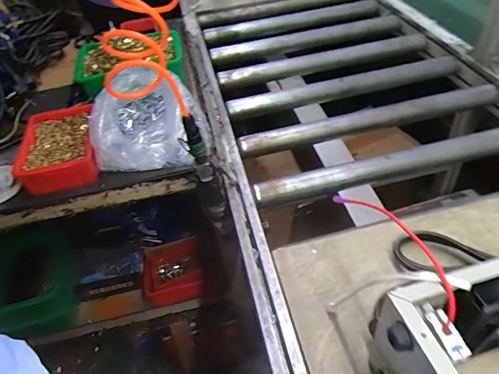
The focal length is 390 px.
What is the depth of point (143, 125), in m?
0.696
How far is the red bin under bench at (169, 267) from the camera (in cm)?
97.2
